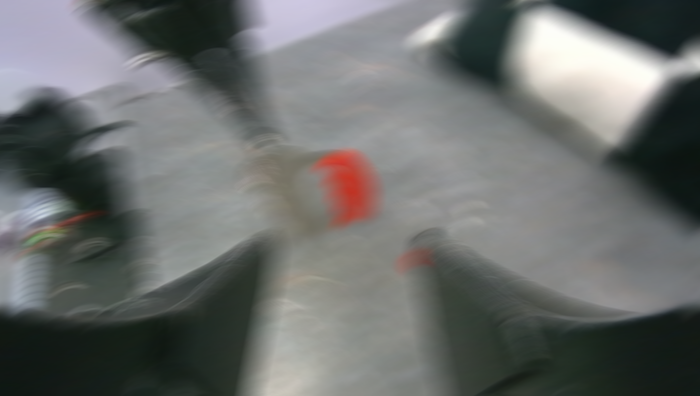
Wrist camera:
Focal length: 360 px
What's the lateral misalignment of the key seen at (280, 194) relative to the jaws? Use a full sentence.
Laterally, the key seen at (280, 194) lies away from the gripper tips by 4.4 centimetres to the left.

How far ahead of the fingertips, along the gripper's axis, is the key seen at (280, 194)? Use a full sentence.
Ignoring sideways offset, the key seen at (280, 194) is ahead of the fingertips along the approach axis by 7.3 centimetres.

